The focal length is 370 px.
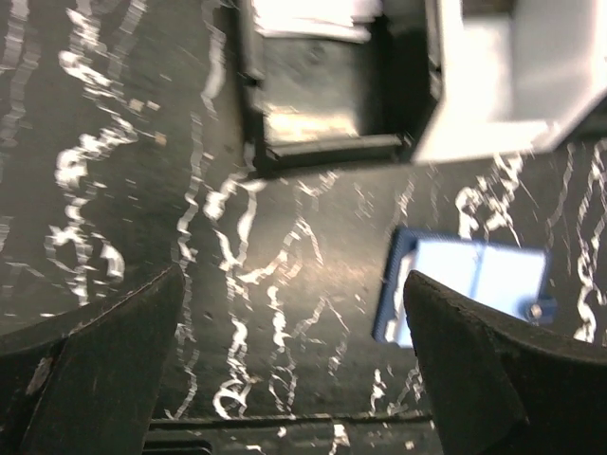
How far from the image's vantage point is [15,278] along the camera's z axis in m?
0.275

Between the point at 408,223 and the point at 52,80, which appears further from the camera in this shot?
the point at 408,223

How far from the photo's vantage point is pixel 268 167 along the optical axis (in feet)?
0.827

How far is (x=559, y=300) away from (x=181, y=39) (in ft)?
1.341

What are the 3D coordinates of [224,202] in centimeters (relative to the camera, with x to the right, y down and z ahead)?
(-5.7, -2.2, 29.2)

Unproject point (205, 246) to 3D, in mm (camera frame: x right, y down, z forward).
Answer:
(-72, 13, 295)

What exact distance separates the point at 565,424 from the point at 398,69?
25.3 centimetres

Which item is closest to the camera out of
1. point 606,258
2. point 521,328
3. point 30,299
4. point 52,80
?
point 521,328

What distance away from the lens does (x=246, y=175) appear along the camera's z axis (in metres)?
0.291

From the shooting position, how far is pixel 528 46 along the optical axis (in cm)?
29.4

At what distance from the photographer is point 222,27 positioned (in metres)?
0.272

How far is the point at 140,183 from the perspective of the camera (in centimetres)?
27.9

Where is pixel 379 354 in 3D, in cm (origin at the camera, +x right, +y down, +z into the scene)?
(7.5, 11.2, 33.5)

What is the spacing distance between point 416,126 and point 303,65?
0.100 meters

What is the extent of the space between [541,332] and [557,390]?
0.028m

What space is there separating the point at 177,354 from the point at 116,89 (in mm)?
210

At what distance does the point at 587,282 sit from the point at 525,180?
0.128 metres

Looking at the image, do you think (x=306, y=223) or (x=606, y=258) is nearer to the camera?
(x=306, y=223)

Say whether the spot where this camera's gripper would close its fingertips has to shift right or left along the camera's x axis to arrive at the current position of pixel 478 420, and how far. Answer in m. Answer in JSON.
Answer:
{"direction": "right", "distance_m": 0.045}

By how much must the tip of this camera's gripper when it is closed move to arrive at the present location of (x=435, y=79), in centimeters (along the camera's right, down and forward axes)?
(8.6, -11.1, 7.6)

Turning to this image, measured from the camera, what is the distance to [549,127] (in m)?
0.278

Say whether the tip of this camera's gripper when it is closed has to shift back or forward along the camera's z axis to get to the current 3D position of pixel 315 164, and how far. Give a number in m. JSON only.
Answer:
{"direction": "forward", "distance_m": 0.111}

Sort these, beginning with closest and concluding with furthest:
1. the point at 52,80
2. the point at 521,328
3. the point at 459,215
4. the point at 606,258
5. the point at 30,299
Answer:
the point at 521,328, the point at 52,80, the point at 30,299, the point at 459,215, the point at 606,258

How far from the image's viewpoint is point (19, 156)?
0.263 metres

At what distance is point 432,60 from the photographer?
223 millimetres

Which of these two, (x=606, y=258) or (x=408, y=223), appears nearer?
(x=408, y=223)

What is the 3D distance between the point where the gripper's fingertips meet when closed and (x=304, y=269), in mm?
163
